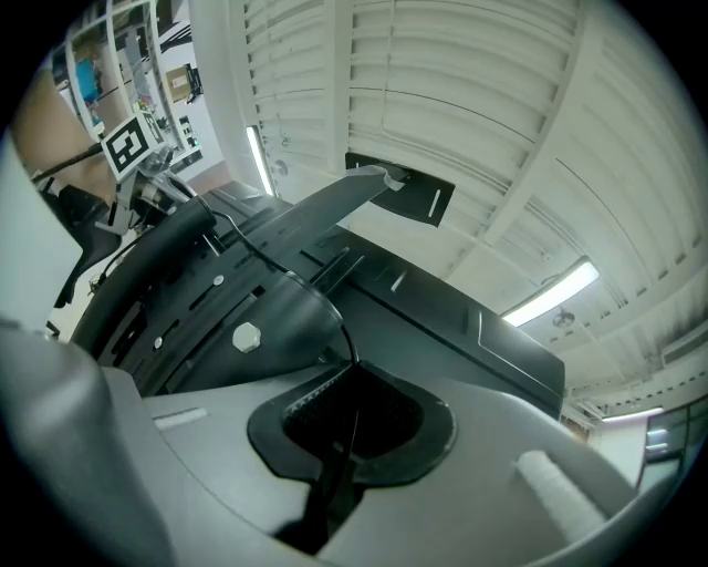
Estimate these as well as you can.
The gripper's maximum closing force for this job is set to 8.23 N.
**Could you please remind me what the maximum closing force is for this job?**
The maximum closing force is set to 8.23 N.

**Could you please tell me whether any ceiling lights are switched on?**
Yes, they are lit.

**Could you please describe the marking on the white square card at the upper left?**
It has a blocky black-and-white pattern, like a fiducial marker.

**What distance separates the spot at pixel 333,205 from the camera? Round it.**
Approx. 20 centimeters.

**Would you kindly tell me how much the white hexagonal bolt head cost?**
Sorry, the photo can't show its price.

